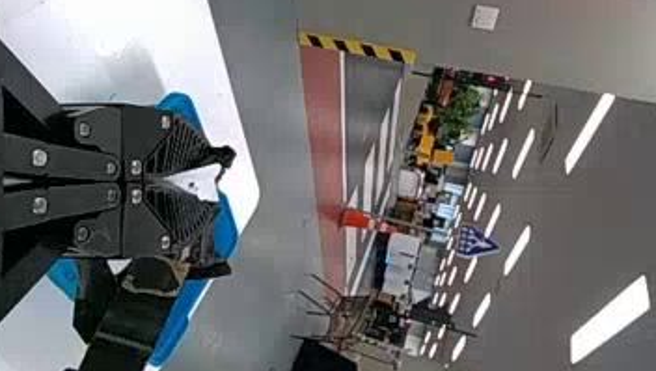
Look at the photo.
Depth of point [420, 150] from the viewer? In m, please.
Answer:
9.88 m
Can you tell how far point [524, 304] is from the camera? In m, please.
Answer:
5.19 m
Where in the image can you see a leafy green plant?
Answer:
[459, 112]
